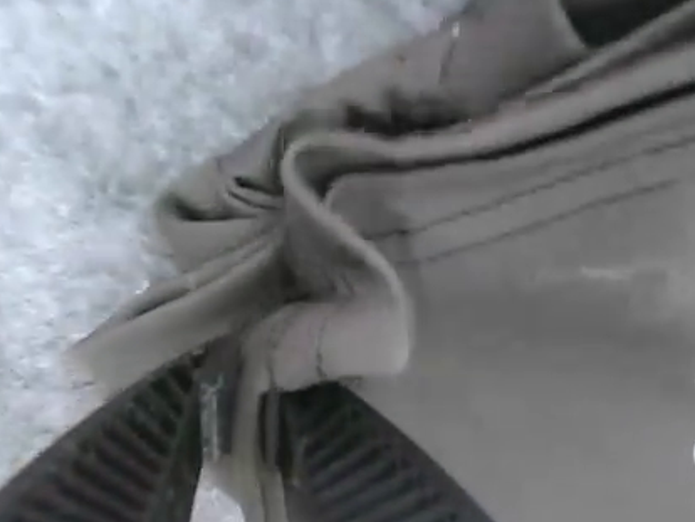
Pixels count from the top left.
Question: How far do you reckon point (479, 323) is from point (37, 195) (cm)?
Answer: Around 8.5 cm.

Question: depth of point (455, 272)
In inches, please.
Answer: 5.6 in, roughly.

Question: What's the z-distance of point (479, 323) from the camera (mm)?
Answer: Depth: 146 mm.

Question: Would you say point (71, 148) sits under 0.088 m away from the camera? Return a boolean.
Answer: False

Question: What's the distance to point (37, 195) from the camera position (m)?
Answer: Point (37, 195) sits about 0.136 m away.

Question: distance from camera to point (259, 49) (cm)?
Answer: It's roughly 12.7 cm from the lens.

